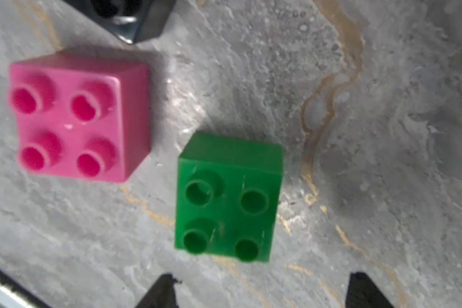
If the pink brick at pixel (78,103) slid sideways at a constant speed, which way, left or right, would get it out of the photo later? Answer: right
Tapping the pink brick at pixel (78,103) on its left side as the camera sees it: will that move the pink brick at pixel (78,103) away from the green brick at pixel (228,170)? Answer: no
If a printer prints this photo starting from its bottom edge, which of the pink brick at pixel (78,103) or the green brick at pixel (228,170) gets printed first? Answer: the green brick
